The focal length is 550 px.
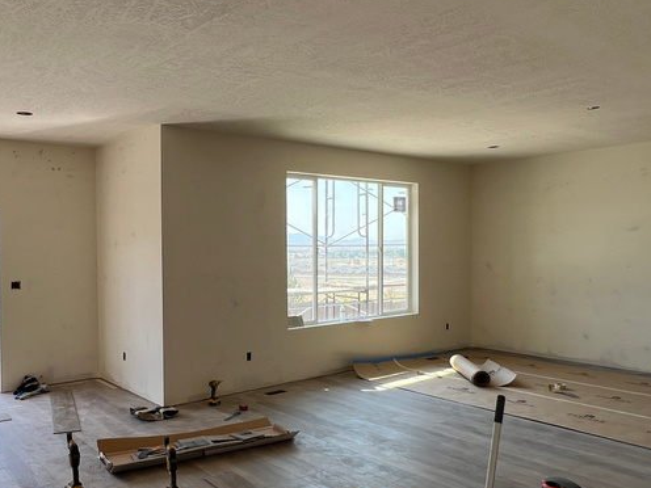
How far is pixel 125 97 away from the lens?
13.0ft

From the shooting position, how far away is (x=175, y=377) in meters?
5.05

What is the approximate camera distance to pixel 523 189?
8.18m

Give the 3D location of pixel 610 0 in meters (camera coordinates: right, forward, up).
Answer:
(1.25, 2.86, 1.11)

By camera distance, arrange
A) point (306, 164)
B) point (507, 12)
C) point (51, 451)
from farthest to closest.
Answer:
point (306, 164), point (51, 451), point (507, 12)

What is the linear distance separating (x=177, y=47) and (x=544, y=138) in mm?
4732

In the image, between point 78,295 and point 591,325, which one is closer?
point 78,295

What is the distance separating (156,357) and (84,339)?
1383mm

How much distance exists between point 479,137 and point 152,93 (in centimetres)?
375

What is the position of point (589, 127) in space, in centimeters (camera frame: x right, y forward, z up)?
(249, 607, 113)

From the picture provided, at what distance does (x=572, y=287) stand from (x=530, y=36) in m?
5.13

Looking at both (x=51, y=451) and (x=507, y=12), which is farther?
(x=51, y=451)

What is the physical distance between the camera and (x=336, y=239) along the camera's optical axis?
7.24 metres

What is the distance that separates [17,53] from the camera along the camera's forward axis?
9.59 ft

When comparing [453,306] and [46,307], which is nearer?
[46,307]

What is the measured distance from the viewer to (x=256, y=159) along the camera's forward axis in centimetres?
588

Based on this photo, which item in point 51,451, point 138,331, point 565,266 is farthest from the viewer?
point 565,266

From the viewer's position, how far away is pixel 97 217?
5.97 metres

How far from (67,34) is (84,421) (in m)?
3.30

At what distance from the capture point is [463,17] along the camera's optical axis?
9.64 feet

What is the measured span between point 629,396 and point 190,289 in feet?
14.6

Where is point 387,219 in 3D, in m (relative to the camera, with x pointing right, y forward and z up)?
(0.75, 7.83, 0.32)

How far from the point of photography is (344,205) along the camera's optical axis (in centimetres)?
736
